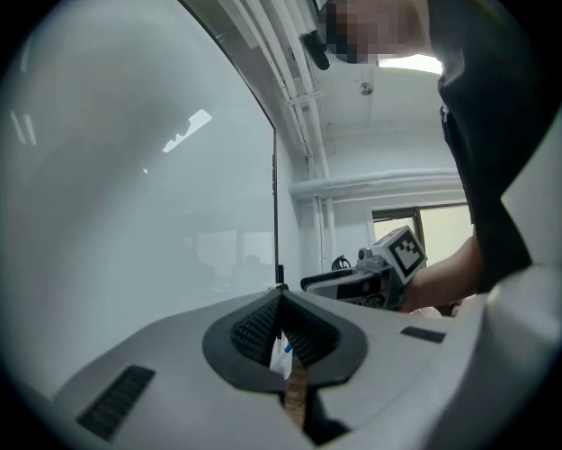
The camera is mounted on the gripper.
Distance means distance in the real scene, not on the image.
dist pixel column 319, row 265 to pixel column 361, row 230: 84.0 cm.
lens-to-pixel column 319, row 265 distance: 182.6 cm.
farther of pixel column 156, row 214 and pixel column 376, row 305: Pixel column 376, row 305.
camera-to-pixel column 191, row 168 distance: 17.8 cm.
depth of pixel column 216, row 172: 22.6 cm.
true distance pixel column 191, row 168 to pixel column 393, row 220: 265.3 cm.
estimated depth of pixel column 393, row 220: 190.0 cm.
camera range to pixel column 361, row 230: 190.6 cm.
